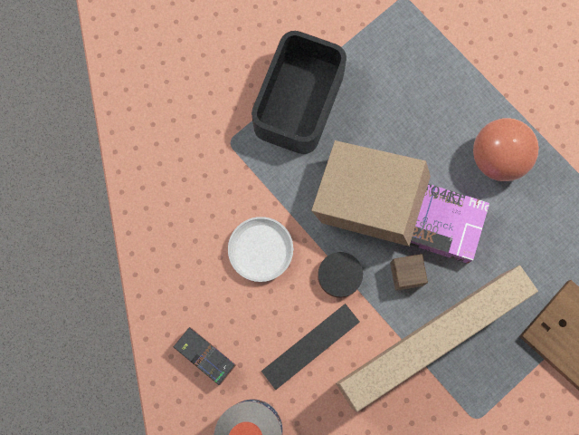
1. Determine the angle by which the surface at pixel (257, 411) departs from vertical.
about 36 deg
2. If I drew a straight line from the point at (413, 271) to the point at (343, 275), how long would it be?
about 7.4 cm
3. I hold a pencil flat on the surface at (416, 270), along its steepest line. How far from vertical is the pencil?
about 90 deg
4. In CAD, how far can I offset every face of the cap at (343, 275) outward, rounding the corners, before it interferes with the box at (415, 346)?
about 6.8 cm
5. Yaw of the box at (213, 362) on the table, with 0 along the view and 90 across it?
about 50 deg
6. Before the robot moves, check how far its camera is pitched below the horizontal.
about 79 deg
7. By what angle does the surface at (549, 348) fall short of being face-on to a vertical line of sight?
about 0 deg
